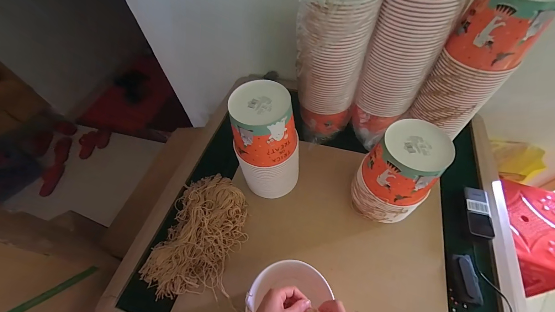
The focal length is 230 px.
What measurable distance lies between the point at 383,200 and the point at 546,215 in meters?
0.682

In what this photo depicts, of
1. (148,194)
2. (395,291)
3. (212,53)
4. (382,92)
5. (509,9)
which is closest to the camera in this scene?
(509,9)

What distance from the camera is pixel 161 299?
0.567m

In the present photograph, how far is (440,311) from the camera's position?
502 millimetres

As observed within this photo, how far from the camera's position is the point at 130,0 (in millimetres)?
903

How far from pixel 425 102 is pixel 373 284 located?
49.2 centimetres

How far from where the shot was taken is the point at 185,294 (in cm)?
56.5

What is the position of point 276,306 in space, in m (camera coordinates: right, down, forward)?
(-0.001, 0.244, 0.380)

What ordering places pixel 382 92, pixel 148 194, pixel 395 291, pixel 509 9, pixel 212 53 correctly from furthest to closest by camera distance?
pixel 212 53, pixel 148 194, pixel 382 92, pixel 395 291, pixel 509 9

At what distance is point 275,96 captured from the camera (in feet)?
1.616

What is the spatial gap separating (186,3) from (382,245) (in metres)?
1.208

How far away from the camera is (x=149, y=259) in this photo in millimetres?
592

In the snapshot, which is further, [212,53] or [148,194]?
[212,53]

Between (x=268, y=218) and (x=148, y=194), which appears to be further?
(x=148, y=194)

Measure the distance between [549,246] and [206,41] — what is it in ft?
5.054

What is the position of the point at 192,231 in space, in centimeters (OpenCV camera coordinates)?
(-21.5, 19.0, 59.4)

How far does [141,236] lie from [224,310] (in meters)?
0.298

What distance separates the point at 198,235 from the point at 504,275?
2.385ft

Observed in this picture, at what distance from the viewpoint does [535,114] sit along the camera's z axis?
100.6cm

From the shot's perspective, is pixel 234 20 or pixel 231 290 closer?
pixel 231 290

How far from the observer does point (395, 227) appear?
1.979ft

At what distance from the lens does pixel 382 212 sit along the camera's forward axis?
22.66 inches

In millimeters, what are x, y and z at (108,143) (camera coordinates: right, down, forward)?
(-1338, -103, 1858)
